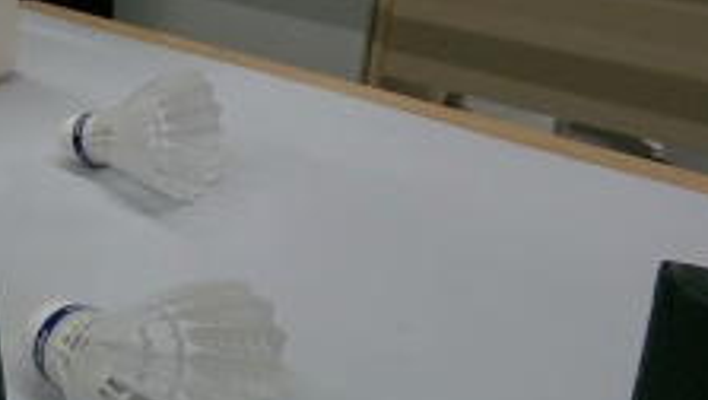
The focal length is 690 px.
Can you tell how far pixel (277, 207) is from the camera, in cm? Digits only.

33

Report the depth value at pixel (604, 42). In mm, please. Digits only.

1393

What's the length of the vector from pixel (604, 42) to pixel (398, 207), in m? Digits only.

1.18

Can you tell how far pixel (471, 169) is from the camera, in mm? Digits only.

398

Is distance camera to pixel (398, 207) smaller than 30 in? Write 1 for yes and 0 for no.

1

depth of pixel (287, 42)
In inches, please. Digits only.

65

